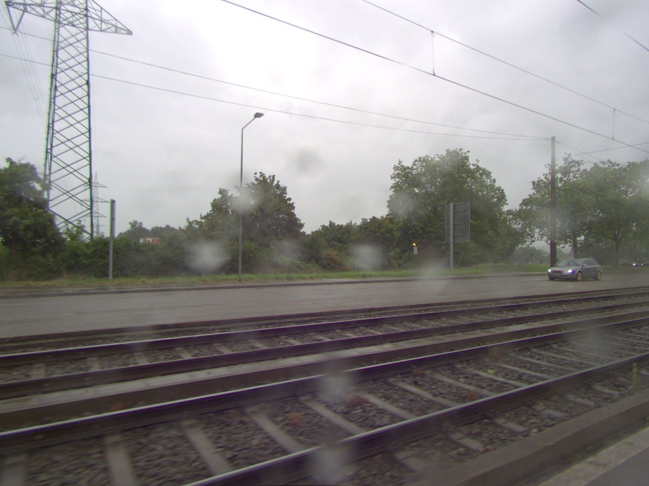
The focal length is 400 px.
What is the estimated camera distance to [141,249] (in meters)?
22.9

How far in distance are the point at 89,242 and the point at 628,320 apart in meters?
22.3

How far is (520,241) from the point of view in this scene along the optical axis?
50.5 metres

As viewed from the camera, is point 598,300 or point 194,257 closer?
point 598,300

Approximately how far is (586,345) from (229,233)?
27.5 meters

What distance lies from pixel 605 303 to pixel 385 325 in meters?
8.03

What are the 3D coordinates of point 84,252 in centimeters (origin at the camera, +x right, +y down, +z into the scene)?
(-1217, 44, 1961)

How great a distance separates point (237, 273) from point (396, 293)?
10461 mm

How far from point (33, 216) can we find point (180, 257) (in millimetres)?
7719

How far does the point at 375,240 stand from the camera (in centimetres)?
3881

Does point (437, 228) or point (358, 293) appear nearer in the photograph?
point (358, 293)

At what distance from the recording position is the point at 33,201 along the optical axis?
17930 millimetres

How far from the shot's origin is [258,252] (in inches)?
1097

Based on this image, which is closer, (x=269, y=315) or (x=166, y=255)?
(x=269, y=315)

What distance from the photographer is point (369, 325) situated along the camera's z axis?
9148 mm

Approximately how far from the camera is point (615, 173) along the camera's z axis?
179ft

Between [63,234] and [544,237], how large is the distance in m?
48.7

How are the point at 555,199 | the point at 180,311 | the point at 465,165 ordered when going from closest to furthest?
the point at 180,311
the point at 555,199
the point at 465,165

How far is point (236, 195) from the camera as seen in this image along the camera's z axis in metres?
35.2

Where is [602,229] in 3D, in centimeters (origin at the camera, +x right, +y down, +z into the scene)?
(3237, -158, 4850)

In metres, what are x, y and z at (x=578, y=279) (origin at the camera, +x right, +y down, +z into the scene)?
(15.27, 2.10, 24.99)

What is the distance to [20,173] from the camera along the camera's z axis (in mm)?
17346

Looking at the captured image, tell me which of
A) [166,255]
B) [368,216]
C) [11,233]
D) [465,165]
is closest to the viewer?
[11,233]
